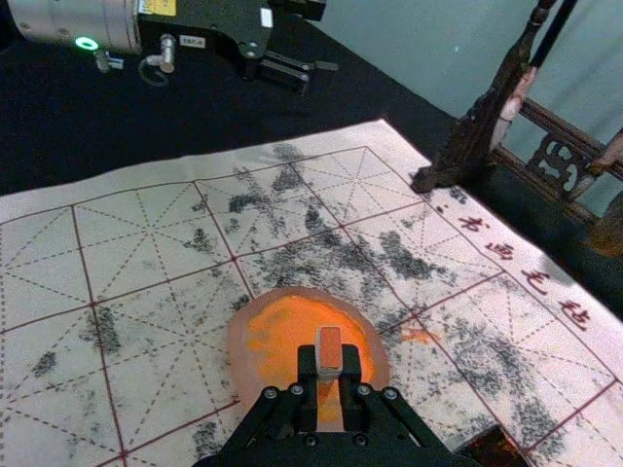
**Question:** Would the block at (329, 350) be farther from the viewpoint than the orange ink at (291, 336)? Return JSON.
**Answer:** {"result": false}

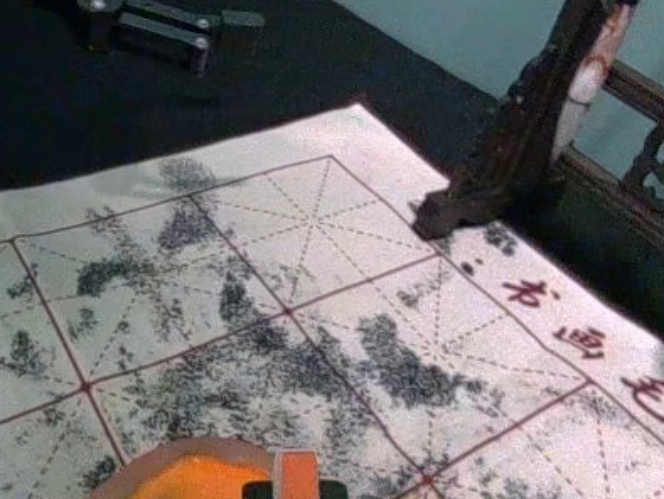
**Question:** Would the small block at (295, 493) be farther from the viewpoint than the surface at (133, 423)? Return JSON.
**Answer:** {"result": false}

